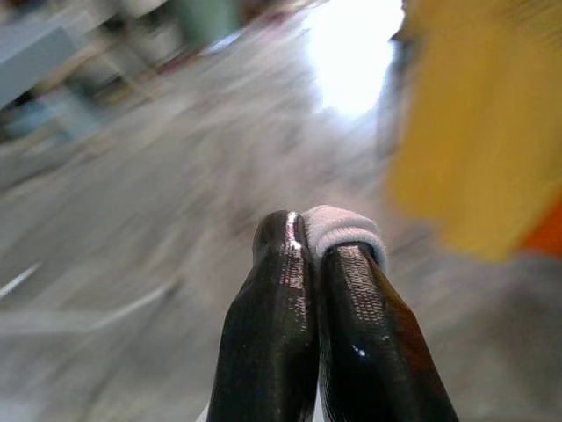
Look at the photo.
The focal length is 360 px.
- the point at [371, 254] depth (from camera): 0.079 m
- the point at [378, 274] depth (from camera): 0.069 m
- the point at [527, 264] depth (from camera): 0.930 m
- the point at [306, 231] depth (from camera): 0.079 m
